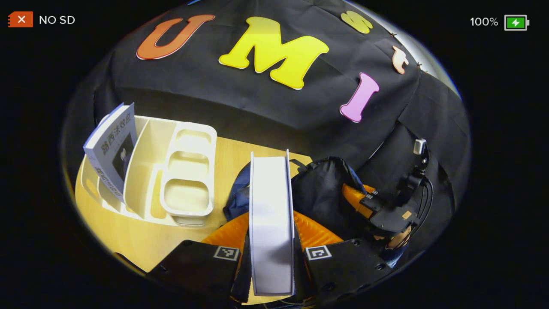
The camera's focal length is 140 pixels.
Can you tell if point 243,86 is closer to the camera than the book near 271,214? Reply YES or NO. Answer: NO
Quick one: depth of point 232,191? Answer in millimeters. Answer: It's about 407 millimeters away.
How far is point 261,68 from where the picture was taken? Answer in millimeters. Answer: Close to 380 millimeters.
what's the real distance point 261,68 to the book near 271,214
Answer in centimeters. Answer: About 48.4 centimeters apart.
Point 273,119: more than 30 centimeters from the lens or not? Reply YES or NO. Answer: YES
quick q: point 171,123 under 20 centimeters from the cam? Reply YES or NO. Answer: NO
